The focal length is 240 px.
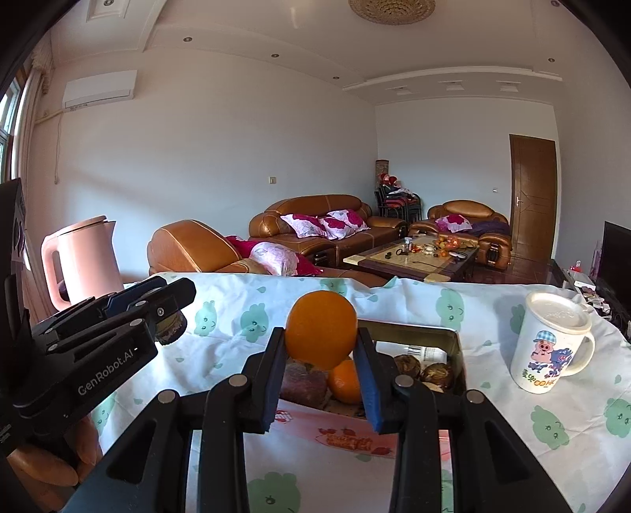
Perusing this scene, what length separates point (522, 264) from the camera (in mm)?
2818

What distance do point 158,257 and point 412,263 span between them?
181.0 cm

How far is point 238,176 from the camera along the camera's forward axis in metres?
2.49

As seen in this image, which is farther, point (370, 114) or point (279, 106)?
point (370, 114)

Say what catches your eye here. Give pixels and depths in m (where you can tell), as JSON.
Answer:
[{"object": "dark red fruit", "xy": [303, 385], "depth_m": 0.196}, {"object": "orange", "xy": [322, 330], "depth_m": 0.106}, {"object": "mug", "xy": [550, 343]}, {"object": "kettle", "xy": [85, 263]}]

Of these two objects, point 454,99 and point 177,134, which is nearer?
point 177,134

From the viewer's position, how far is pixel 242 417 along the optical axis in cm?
6.2

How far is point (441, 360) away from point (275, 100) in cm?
336.1

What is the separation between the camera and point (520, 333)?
20.7 centimetres

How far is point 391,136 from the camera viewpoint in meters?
4.03

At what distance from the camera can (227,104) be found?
2.14 meters

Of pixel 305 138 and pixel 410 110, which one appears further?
pixel 410 110

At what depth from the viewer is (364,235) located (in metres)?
2.87

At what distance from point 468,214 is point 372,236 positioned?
177.7 cm

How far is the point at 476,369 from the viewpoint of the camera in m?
0.23

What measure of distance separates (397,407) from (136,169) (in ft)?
8.44

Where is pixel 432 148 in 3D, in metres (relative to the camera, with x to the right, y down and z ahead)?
(2.042, -2.210, 3.598)

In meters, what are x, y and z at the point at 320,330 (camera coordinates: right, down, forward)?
(0.001, 0.026, 0.106)
